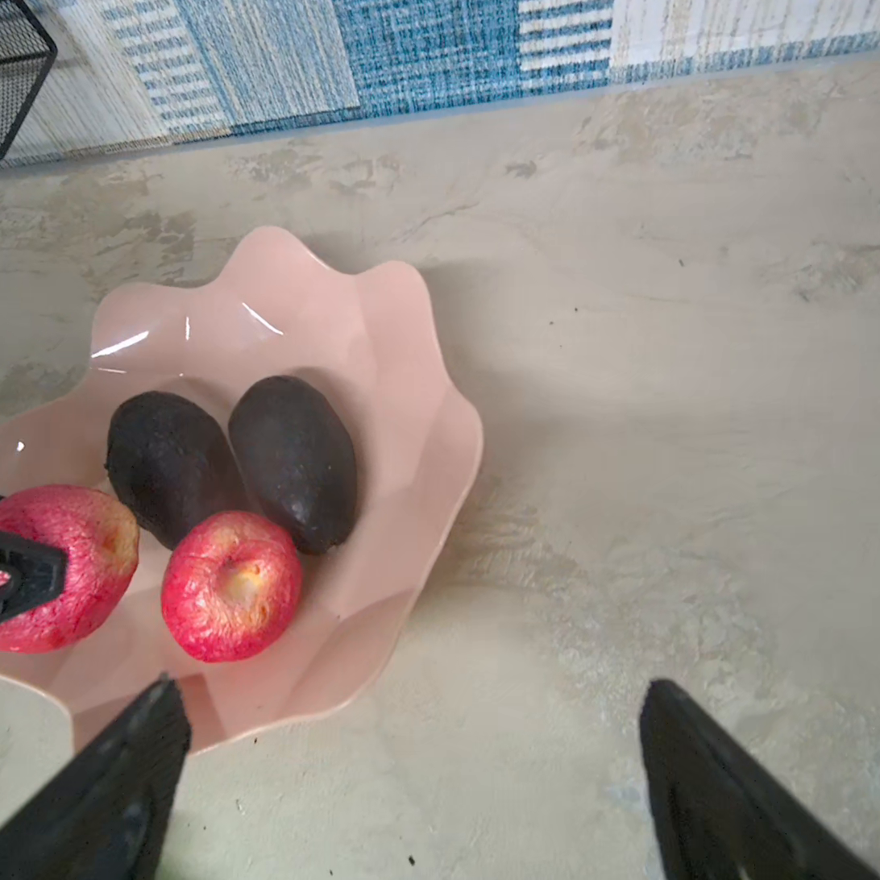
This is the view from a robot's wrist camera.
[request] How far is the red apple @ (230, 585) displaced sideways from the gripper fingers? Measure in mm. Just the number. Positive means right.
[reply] -72
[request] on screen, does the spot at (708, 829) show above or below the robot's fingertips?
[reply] below
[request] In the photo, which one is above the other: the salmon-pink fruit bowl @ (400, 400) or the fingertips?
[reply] the salmon-pink fruit bowl @ (400, 400)
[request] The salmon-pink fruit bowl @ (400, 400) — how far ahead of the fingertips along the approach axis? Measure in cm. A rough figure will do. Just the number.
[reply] 19
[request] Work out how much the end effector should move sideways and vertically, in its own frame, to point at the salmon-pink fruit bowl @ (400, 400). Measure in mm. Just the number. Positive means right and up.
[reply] [-3, -37]
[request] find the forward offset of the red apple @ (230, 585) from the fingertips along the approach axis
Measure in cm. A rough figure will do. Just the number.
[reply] 11
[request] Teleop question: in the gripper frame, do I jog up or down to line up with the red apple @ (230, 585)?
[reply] down
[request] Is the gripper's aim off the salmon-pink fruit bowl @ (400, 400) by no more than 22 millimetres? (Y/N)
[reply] N
